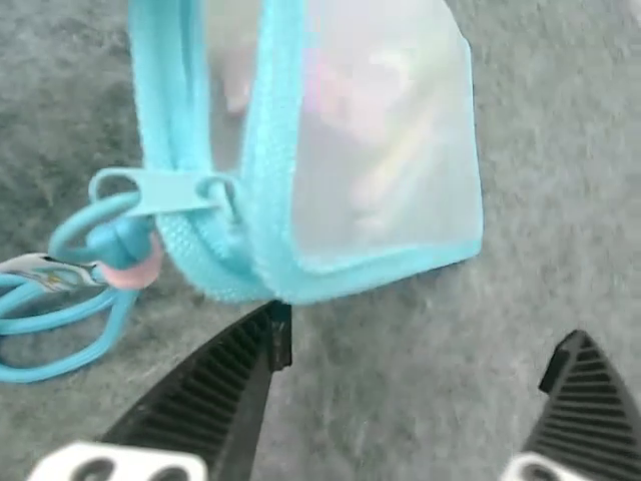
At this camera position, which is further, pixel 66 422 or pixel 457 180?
pixel 457 180

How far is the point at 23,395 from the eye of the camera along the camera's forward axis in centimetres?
17.2

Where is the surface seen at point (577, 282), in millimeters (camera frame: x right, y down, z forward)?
(164, 27, 300)

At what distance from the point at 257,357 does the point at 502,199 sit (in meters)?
0.222

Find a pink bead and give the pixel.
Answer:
(135, 272)

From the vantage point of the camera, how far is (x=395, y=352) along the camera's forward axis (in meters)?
0.236

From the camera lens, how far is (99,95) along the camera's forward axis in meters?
0.197

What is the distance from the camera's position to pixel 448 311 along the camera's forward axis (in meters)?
0.253

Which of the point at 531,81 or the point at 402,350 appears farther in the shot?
the point at 531,81

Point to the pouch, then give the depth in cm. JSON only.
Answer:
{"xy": [381, 150], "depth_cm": 22.0}

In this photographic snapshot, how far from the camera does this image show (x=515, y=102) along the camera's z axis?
301 mm

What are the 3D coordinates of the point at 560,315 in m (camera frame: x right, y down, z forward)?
(0.146, 0.047, 0.289)

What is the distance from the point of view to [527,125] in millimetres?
303

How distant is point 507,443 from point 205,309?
0.185m

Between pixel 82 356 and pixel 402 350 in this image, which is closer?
pixel 82 356

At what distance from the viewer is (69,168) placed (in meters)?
0.189

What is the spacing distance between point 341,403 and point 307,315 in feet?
0.150

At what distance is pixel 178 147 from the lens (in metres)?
0.102

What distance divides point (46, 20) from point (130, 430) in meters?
0.192
